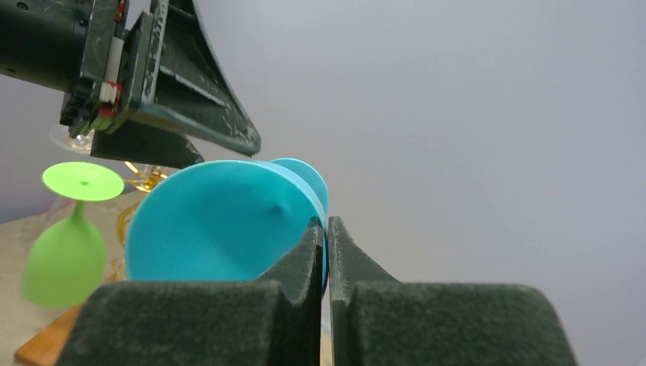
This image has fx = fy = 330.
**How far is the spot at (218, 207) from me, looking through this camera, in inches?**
approximately 6.1 inches

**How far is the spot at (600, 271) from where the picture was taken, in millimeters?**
approximately 596 millimeters

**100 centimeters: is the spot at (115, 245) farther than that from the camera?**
no

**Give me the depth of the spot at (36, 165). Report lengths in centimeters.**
approximately 69.1 centimeters

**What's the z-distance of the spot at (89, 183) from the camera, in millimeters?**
approximately 378 millimeters

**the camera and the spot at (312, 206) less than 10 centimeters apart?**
no

